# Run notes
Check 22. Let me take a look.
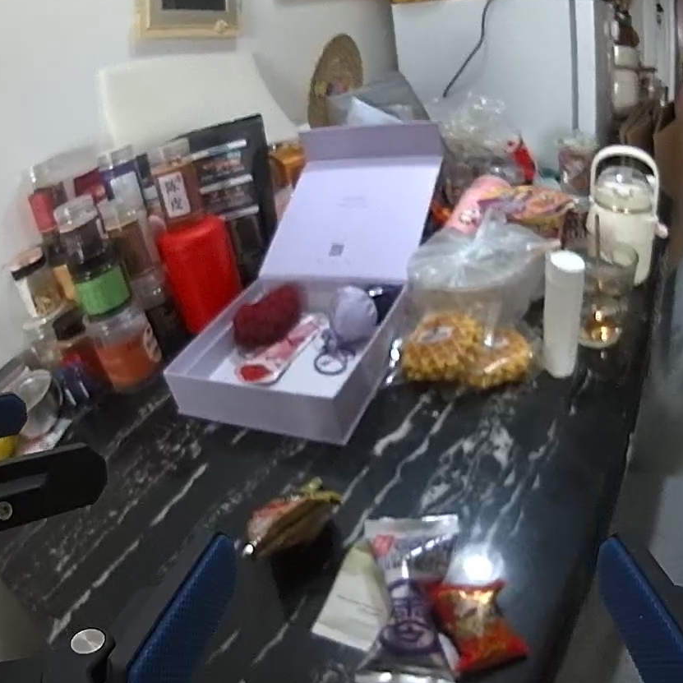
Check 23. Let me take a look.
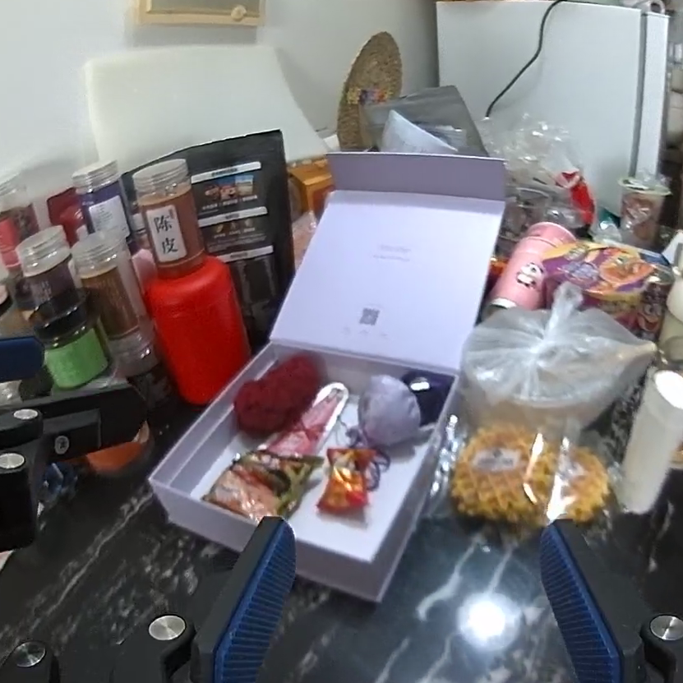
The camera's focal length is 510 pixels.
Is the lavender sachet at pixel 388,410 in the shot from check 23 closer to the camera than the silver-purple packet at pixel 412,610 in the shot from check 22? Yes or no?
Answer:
no
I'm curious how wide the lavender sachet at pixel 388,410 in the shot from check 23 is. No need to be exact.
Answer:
around 58 millimeters
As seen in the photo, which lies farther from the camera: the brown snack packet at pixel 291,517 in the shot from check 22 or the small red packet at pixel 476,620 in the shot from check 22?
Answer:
the brown snack packet
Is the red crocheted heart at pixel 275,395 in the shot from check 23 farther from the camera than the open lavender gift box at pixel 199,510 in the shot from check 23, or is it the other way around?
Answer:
the red crocheted heart
